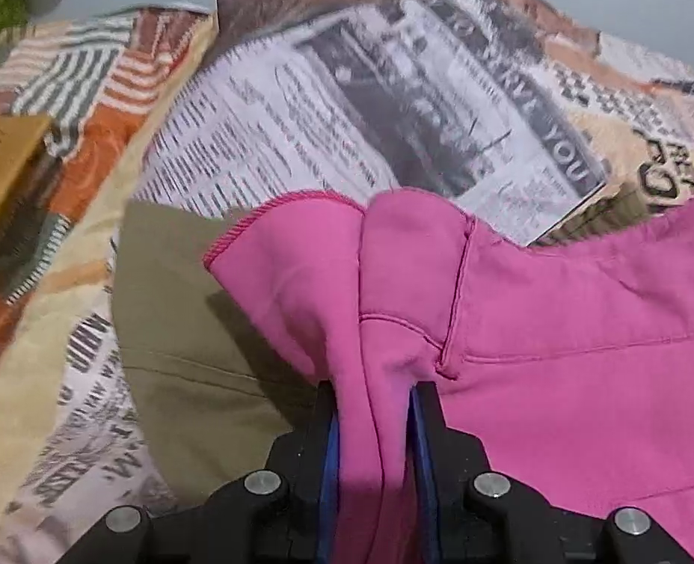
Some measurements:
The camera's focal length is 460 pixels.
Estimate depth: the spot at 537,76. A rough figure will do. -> 12 inches
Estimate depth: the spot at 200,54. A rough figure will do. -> 14 inches
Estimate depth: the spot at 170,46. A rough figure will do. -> 19 inches
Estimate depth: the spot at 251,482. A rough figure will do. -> 3 inches
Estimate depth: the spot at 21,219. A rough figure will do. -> 13 inches
